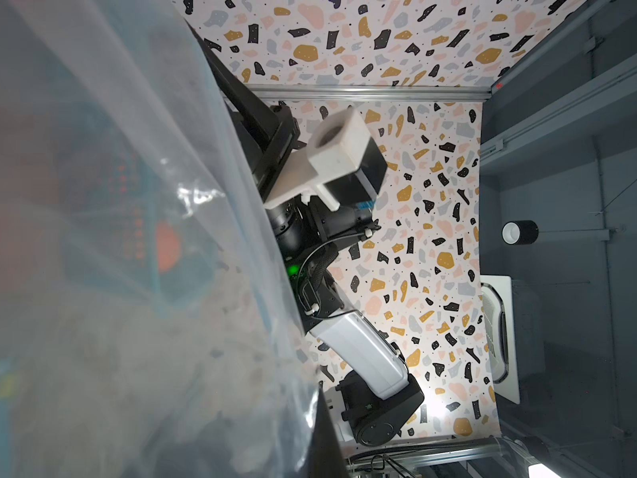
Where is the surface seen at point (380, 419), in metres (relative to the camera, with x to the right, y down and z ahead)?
(0.088, 0.243, 0.380)

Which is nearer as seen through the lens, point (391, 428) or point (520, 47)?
point (391, 428)

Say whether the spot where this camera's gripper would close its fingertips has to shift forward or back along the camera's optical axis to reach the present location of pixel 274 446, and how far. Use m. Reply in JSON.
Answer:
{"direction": "back", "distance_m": 0.024}

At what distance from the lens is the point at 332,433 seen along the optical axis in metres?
0.071

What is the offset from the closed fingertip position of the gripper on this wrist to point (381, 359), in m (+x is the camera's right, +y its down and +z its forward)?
(0.089, 0.102, 0.273)

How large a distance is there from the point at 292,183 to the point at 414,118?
0.809 metres

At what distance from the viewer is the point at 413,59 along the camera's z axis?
70.9 cm

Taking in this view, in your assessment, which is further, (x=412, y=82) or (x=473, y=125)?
(x=473, y=125)

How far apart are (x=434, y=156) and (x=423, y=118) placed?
11.5 centimetres

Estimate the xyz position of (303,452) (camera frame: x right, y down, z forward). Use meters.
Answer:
(-0.004, 0.049, 0.064)

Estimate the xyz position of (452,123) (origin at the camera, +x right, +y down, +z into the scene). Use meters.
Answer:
(0.418, -0.336, 0.866)

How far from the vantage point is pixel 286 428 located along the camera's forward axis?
72 millimetres

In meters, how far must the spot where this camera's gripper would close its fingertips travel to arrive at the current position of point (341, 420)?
0.377

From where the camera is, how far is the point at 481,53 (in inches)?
27.84

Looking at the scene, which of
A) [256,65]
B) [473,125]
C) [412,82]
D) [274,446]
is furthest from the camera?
[473,125]

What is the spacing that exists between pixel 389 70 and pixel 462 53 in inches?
6.90

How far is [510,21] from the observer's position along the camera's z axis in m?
0.618

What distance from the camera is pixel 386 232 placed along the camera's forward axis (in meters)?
0.839

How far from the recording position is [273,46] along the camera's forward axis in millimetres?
639

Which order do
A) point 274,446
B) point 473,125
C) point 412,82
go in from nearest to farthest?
point 274,446 → point 412,82 → point 473,125

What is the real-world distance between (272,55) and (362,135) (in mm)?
658

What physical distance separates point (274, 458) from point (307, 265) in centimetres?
20.9

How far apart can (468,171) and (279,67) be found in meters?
0.639

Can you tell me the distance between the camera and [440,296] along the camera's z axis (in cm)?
85.4

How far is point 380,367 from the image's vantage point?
37.0cm

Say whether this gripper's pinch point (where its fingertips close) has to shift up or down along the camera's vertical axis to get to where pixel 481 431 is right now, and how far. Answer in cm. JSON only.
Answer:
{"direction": "down", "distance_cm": 50.9}

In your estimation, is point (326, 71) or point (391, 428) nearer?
point (391, 428)
